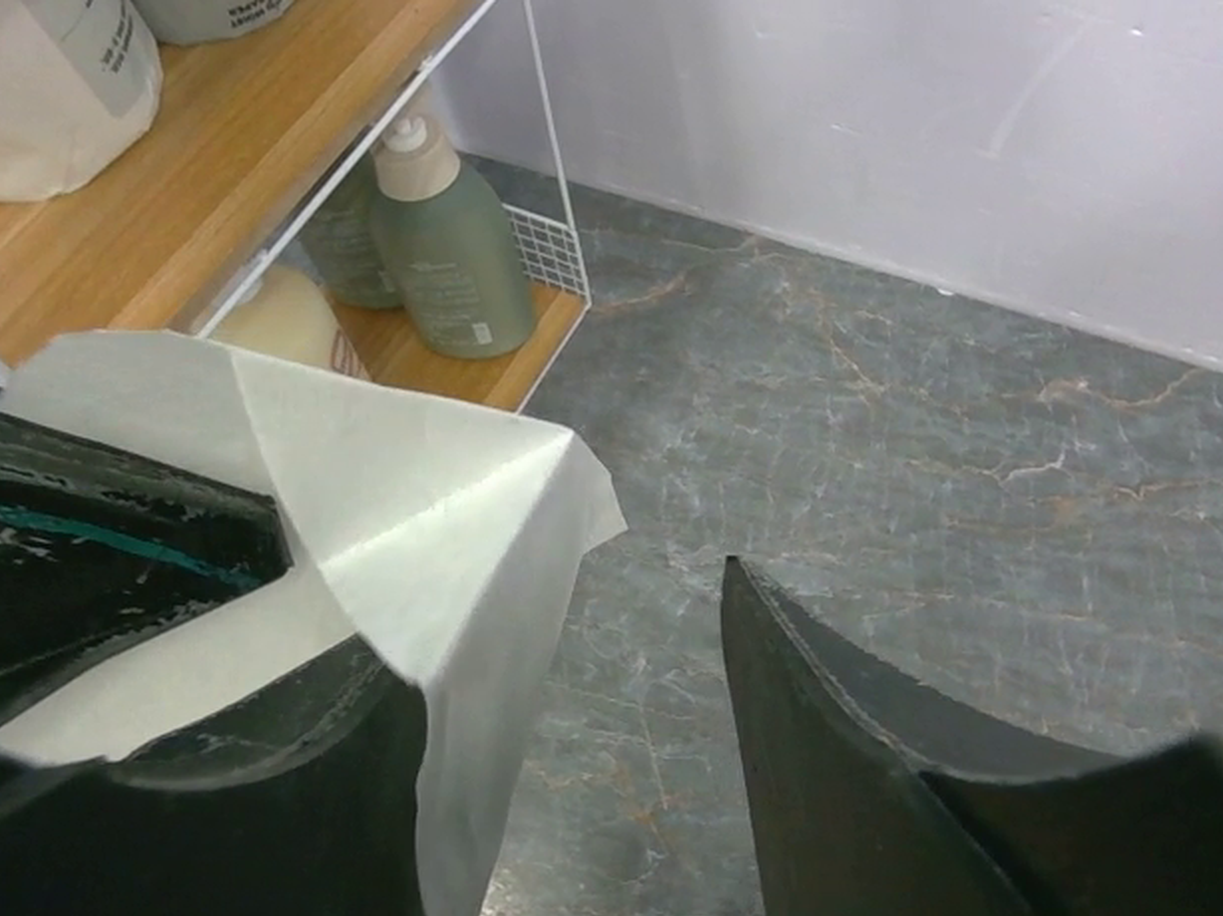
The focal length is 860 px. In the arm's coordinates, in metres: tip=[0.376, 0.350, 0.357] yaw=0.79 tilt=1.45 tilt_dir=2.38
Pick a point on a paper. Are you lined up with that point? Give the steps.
Paper: at (445, 496)
Where the gripper would land, going straight down: (669, 867)
Error right in the image ≈ -0.020 m
Error up in the image ≈ 0.004 m
Image right, in the arm's axes = (cos(yaw), sin(yaw)) = (cos(0.79), sin(0.79)) = (0.704, 0.710)
Image up, in the arm's axes = (-sin(yaw), cos(yaw)) = (-0.710, 0.704)
Move = error right · image right + error up · image up = -0.020 · (0.704, 0.710) + 0.004 · (-0.710, 0.704) = (-0.017, -0.011) m
New position = tip + move = (0.376, 0.350) + (-0.017, -0.011) = (0.359, 0.339) m
Length of the move = √((-0.017)² + (-0.011)²) = 0.02025 m
Lined up (within 0.02 m)? 0.02025 ≥ 0.02, so no
